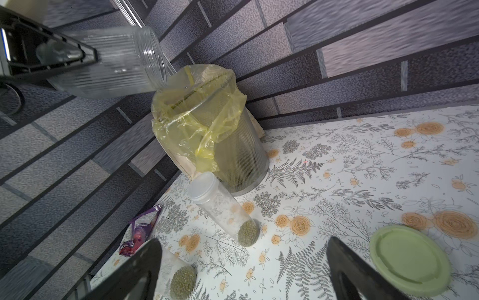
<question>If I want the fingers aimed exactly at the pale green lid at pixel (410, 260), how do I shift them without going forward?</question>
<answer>23.1 cm to the right; 14.1 cm down</answer>
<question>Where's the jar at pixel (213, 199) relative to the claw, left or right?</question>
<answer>left</answer>
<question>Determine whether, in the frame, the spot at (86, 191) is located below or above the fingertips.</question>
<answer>above</answer>
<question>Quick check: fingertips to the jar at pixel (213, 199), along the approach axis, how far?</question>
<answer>15.6 cm</answer>
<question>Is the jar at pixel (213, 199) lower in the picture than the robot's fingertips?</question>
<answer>no</answer>
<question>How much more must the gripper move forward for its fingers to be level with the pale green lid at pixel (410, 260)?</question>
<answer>8.3 cm</answer>
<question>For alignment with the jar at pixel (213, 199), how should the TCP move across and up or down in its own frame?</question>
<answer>4.9 cm to the left; 10.5 cm down</answer>
